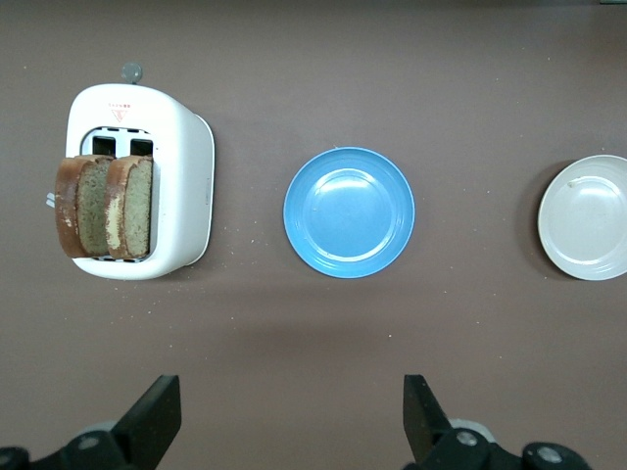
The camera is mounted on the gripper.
The bread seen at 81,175 doesn't move. Which way, right or left, does the blue plate seen at 349,201 need to travel in the image to reach it?
A: right
B: left
B: left

Should the gripper be moved down or up in the picture so that it moves away from the bread?
A: up
B: down
B: down

With the bread as the destination, does the blue plate seen at 349,201 travel closer to the camera or farther from the camera?
A: farther
B: closer
B: closer

